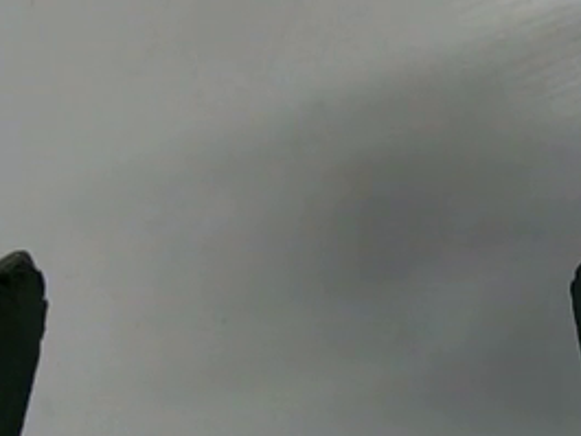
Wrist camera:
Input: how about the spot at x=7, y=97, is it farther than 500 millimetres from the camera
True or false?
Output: False.
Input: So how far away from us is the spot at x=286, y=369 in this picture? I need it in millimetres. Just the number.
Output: 289
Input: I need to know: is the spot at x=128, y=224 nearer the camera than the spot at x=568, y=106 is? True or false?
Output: False.
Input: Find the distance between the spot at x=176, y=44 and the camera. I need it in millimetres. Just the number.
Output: 283
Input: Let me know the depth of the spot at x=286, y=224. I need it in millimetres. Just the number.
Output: 279
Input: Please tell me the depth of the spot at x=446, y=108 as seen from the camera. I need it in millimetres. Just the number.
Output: 252
